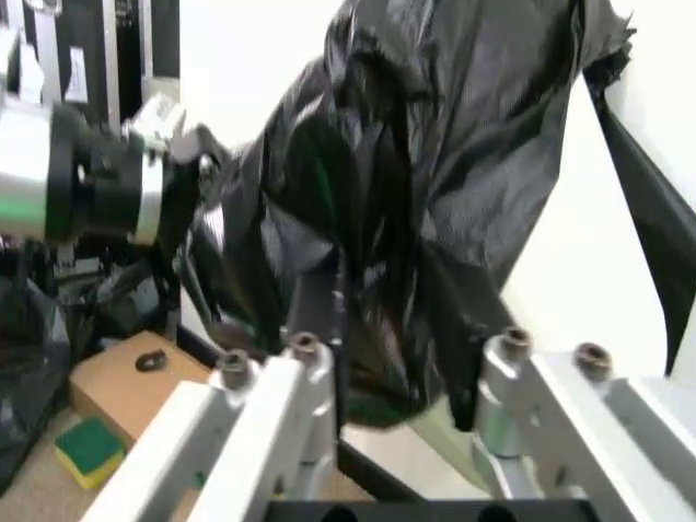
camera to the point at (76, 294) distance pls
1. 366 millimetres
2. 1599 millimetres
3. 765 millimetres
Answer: 3
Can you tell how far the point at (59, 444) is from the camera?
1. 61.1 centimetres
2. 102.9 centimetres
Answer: 1
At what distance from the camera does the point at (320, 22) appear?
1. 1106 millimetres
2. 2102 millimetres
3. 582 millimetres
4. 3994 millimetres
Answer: 3
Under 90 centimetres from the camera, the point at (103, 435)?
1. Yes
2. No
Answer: 1
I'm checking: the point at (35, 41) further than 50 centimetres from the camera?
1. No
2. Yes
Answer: 2
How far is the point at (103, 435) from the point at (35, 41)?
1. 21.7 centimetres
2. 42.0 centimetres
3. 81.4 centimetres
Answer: 3
